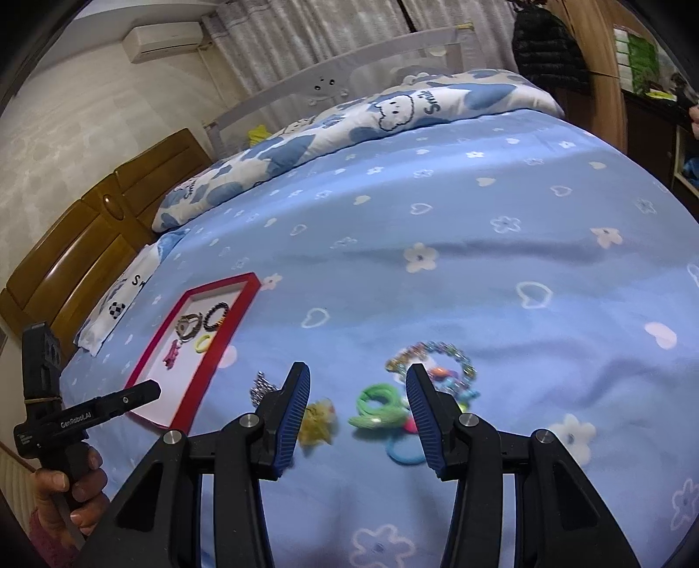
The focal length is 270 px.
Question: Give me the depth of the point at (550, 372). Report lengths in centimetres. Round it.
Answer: It's 16 cm away.

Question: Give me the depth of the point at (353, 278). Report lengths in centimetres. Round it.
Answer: It's 35 cm away.

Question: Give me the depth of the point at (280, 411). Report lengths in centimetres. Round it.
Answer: It's 8 cm away.

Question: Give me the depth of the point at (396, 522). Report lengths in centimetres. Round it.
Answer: It's 13 cm away.

